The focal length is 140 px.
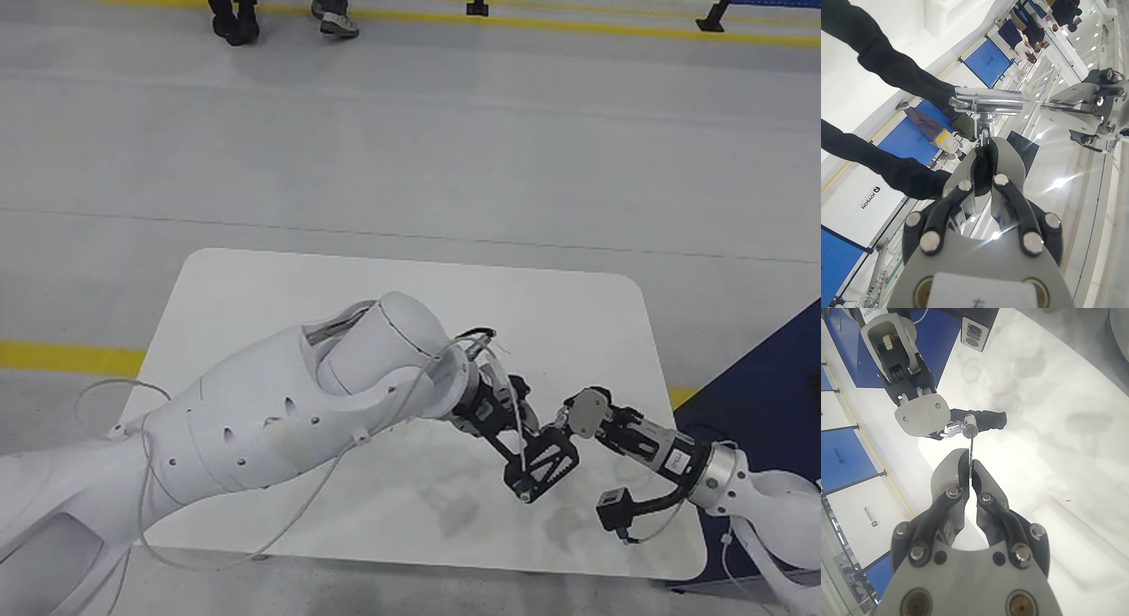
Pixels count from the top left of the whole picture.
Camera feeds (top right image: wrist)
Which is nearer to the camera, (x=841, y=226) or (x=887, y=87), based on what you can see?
(x=887, y=87)

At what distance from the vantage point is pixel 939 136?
239.1 cm

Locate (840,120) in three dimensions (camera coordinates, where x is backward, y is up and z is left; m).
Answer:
(-0.333, 0.081, 0.328)

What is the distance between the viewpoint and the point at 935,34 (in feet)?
1.09

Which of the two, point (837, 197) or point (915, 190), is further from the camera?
point (837, 197)

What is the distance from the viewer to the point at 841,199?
7.894ft

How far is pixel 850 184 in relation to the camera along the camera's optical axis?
248.6cm

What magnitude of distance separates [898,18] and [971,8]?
0.719ft

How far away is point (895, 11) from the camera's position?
9.10 inches

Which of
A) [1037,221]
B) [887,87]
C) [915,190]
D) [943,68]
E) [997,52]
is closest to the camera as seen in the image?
[1037,221]

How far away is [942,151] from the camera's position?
278.0cm

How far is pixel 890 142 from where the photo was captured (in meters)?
2.74

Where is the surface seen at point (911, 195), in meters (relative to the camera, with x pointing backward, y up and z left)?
(-0.122, -0.035, 0.052)

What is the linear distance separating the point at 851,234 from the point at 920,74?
11.174 ft

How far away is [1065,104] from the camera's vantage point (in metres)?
0.13

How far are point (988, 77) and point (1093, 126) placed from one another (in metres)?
4.07

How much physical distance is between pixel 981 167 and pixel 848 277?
3764mm
